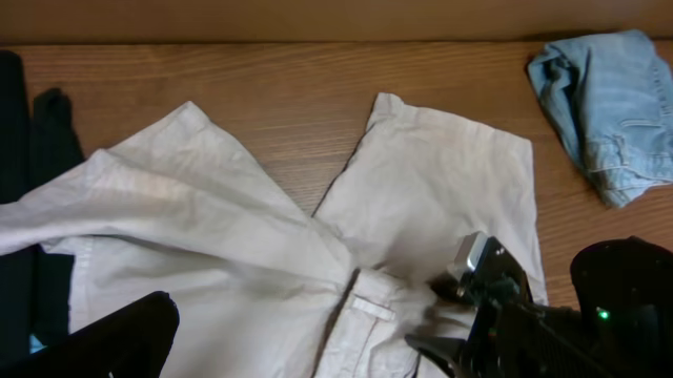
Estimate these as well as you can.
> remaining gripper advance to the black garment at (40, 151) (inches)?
Approximately 10.6 in.
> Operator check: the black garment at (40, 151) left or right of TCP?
My answer: left.
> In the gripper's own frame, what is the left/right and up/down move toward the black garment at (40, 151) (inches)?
Go 12.5 in to the left and 2.0 in down.
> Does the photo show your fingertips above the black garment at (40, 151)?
No.
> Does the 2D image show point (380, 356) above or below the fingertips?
Point (380, 356) appears below the fingertips in the 2D image.
